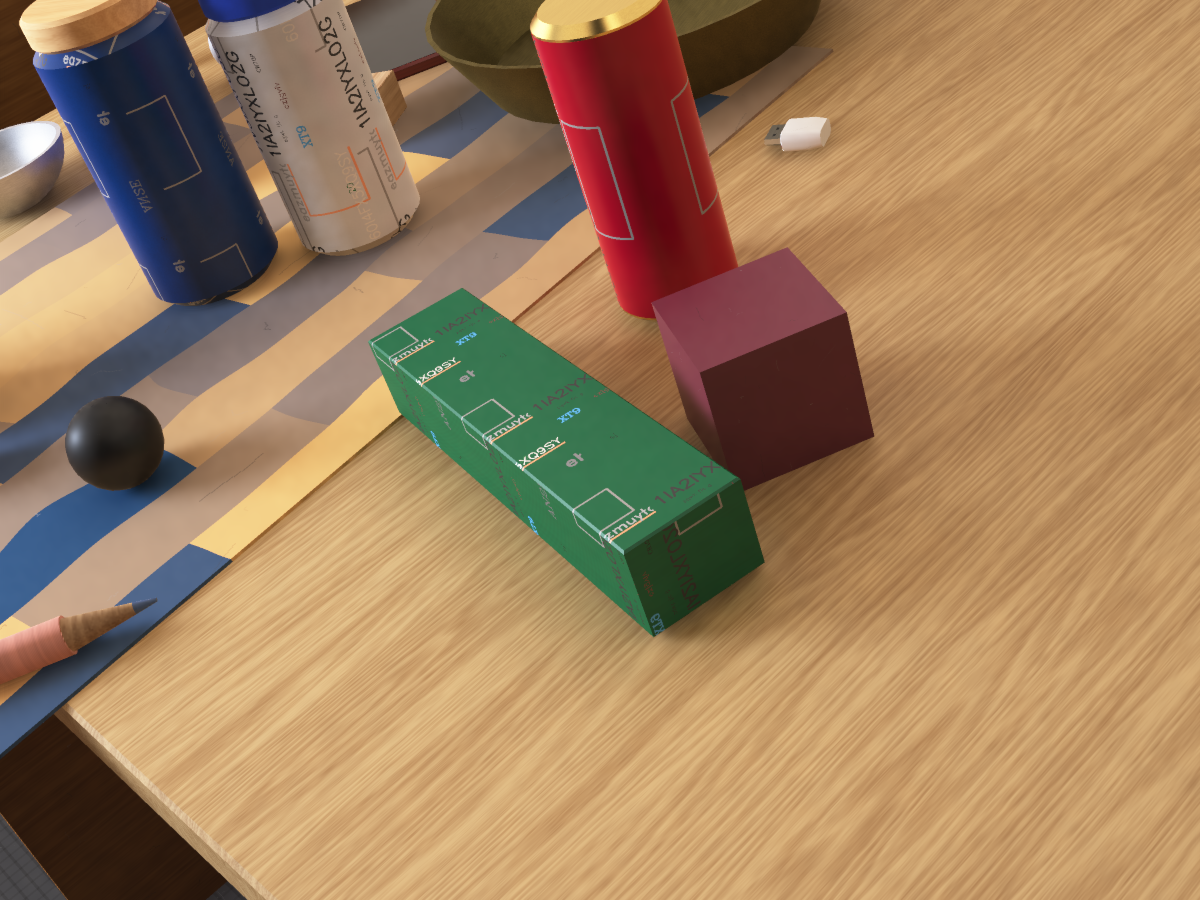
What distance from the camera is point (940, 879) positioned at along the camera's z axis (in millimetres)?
404

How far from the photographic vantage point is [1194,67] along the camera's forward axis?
0.696m

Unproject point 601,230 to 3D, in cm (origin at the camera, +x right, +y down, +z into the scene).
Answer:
(0.1, -8.9, 63.4)

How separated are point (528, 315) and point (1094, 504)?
279 mm

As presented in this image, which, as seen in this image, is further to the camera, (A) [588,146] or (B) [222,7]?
(B) [222,7]

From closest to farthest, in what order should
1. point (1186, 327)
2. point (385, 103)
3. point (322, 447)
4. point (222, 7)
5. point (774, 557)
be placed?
point (774, 557) → point (1186, 327) → point (322, 447) → point (222, 7) → point (385, 103)

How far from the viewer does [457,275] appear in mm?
732

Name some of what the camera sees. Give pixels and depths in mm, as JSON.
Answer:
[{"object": "block", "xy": [765, 367], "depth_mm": 526}, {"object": "ball", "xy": [114, 443], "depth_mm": 638}]

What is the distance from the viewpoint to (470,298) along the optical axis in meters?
0.633

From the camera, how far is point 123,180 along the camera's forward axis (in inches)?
28.98

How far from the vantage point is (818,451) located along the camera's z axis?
1.807 feet

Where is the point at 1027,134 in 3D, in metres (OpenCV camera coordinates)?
(0.189, -0.139, 0.691)

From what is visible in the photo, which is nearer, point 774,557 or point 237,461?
point 774,557

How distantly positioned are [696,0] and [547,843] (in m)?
0.594

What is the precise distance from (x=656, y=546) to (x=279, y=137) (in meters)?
0.352

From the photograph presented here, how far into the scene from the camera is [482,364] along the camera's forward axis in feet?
1.936

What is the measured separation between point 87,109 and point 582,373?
0.985 feet

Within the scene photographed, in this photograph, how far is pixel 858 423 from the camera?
54.9 centimetres
